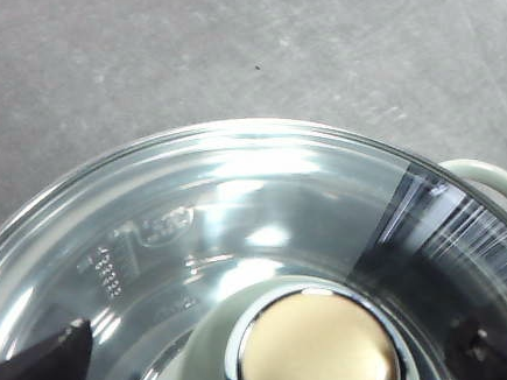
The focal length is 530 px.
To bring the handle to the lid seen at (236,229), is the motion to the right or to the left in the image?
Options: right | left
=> left
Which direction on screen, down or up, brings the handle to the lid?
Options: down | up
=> down
